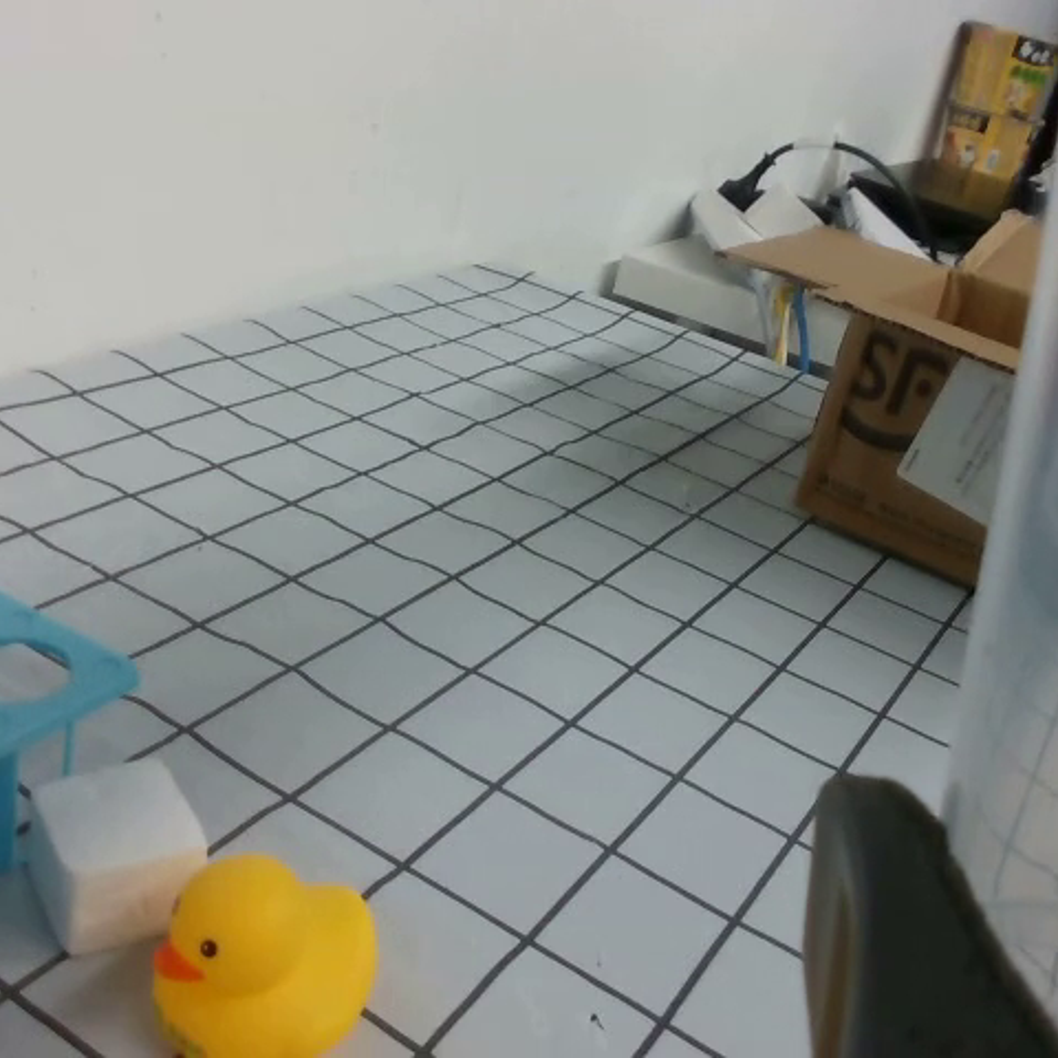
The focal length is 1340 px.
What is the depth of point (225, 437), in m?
0.585
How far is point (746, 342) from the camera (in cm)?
110.0
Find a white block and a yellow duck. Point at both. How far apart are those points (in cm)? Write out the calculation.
White block: pixel (115, 851), depth ~ 30.3 cm
Yellow duck: pixel (265, 951), depth ~ 27.8 cm
Gap in the image plane ~ 4.1 cm
Depth gap = 30.3 - 27.8 = 2.5 cm
Straight-line distance = sqrt(gap in the image plane**2 + depth gap**2) = sqrt(4.1**2 + 2.5**2) = 4.8 cm
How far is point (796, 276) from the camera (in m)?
0.607
